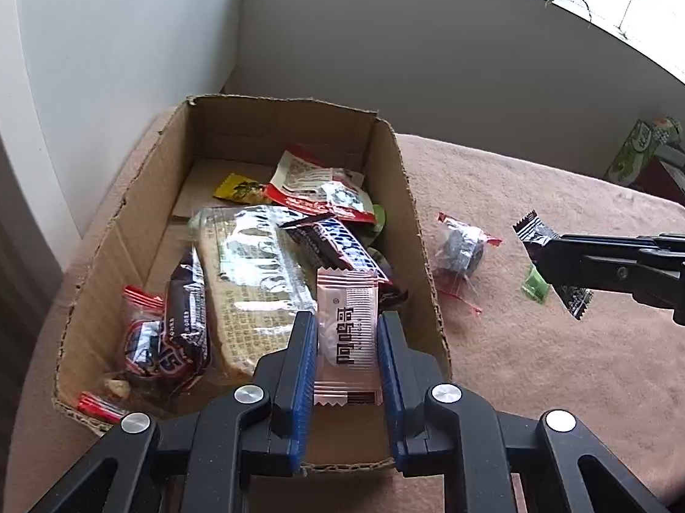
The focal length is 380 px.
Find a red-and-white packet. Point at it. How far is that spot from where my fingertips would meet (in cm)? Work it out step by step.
Where the fingertips would meet: at (346, 324), depth ≈ 13.1 cm
Red-and-white packet: at (301, 185), depth ≈ 26.9 cm
Ahead = object depth - fingertip depth = 26.9 - 13.1 = 13.8 cm
Right of the fingertips ≈ -3.3 cm
Down from the fingertips ≈ -6.4 cm
Distance = √(ahead² + right² + down²) = √(13.8² + (-3.3)² + (-6.4)²) = 15.6 cm
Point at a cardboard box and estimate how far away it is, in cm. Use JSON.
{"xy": [209, 138], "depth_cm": 30.3}
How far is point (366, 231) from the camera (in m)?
0.252
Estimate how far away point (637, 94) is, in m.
0.784
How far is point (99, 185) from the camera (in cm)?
26.6
